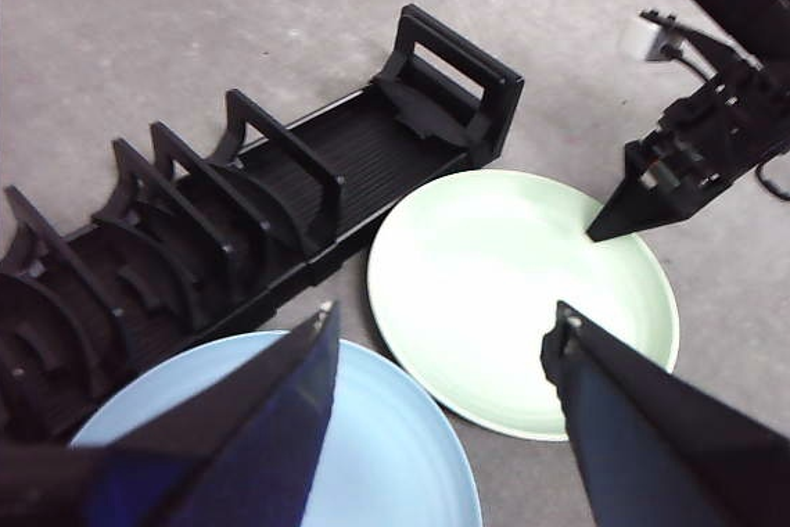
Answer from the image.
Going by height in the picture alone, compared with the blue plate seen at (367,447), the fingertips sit higher.
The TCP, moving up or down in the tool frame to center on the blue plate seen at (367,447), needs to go 0.17 m down.
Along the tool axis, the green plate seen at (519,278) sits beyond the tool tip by 0.27 m.
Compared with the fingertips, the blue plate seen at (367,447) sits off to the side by 0.04 m left.
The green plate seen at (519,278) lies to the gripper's right.
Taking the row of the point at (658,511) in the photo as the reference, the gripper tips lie above it.
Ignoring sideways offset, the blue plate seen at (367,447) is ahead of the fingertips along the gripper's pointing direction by 0.15 m.
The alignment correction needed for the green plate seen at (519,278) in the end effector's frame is 0.05 m right and 0.13 m down.
